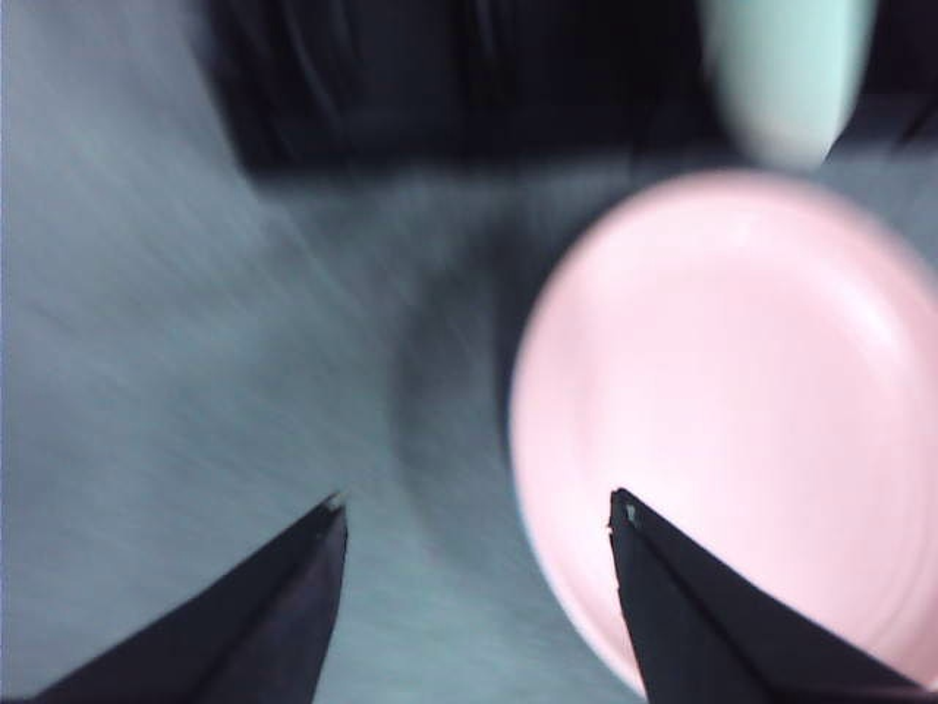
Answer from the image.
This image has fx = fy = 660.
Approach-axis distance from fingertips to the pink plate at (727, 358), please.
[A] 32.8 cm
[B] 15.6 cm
B
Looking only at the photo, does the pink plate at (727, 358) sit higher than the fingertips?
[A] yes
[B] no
A
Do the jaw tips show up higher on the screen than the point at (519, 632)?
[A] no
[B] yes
B
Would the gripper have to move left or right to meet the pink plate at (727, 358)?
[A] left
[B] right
B
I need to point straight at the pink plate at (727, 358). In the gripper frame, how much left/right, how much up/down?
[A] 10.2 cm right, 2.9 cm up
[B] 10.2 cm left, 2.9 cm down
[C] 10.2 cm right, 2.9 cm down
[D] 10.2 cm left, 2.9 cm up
C
